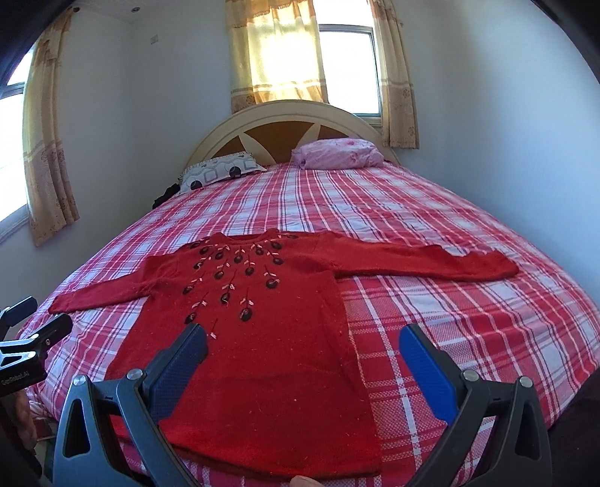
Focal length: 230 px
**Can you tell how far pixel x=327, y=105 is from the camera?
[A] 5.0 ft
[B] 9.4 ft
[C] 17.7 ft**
A

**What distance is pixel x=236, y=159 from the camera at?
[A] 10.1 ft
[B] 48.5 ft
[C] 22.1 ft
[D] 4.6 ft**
D

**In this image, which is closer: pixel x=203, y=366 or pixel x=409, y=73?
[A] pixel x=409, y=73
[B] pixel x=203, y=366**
B

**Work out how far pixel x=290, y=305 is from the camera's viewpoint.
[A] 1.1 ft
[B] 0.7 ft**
A

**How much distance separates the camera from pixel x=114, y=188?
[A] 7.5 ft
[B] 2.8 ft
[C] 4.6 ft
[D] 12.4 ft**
C

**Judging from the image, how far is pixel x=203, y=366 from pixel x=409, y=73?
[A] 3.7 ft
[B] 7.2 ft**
B

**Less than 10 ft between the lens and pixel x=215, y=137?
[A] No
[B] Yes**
B

